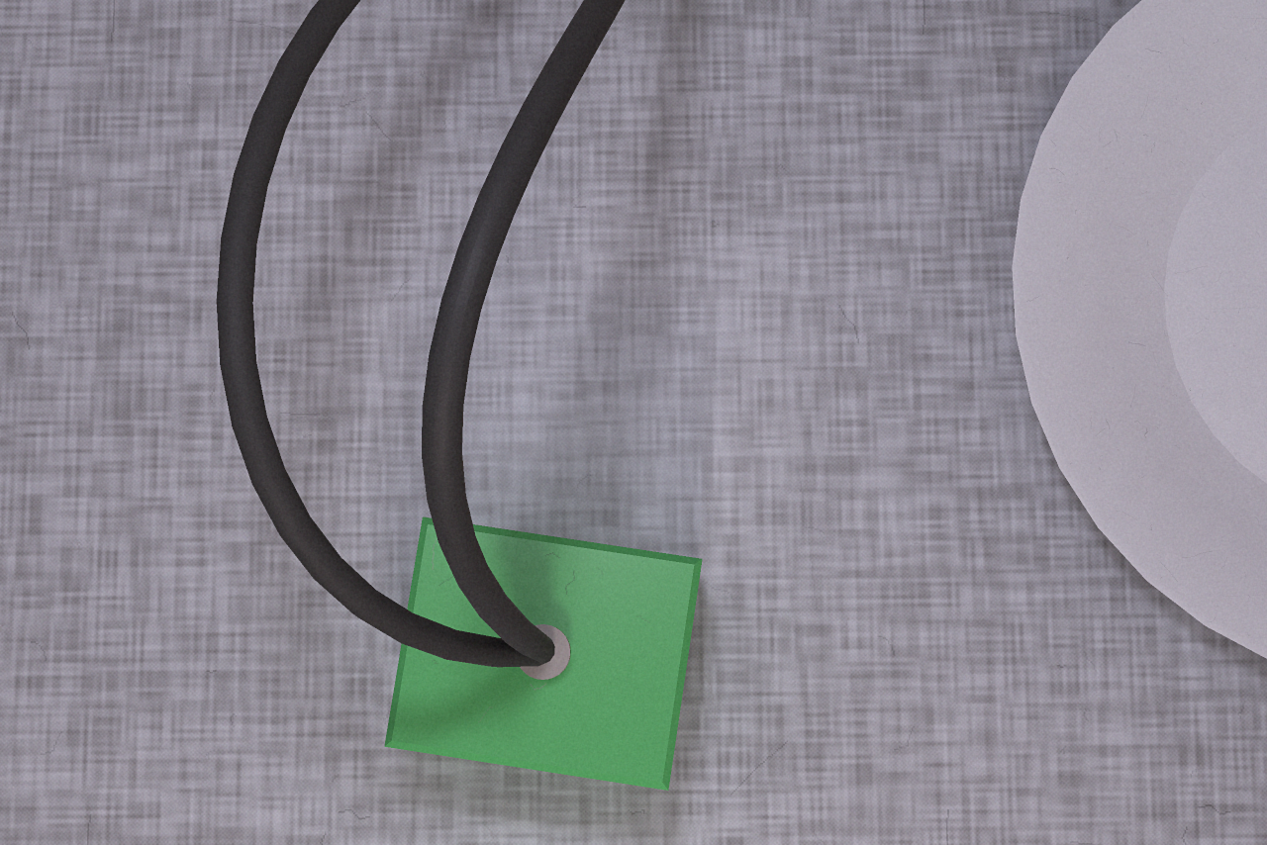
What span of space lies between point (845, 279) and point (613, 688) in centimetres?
15.4

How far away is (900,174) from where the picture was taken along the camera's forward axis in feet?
1.919

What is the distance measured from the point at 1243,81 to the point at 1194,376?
0.093 meters

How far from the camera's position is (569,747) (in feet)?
1.661

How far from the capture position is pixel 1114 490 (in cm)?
55.1

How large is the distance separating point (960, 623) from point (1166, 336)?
10.8 cm

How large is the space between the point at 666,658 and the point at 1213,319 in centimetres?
20.4

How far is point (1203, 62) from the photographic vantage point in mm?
575

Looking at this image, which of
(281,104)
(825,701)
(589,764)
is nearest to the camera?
(281,104)

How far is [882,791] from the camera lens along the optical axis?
56.0cm

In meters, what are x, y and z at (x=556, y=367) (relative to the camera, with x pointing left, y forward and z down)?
(0.024, 0.578, -0.017)

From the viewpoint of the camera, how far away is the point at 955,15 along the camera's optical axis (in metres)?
0.592

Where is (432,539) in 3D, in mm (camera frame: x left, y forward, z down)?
(55, 514, 32)

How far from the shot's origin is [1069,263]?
0.563m

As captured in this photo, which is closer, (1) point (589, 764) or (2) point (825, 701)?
(1) point (589, 764)

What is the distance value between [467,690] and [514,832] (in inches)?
2.83

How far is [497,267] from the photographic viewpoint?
0.582 meters

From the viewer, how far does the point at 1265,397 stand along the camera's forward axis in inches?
22.46

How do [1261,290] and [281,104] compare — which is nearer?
[281,104]

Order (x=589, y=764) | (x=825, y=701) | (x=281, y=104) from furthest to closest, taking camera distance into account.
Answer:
(x=825, y=701)
(x=589, y=764)
(x=281, y=104)

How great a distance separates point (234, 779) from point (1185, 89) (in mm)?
357

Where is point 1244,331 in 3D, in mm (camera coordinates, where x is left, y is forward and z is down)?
(-187, 573, -28)
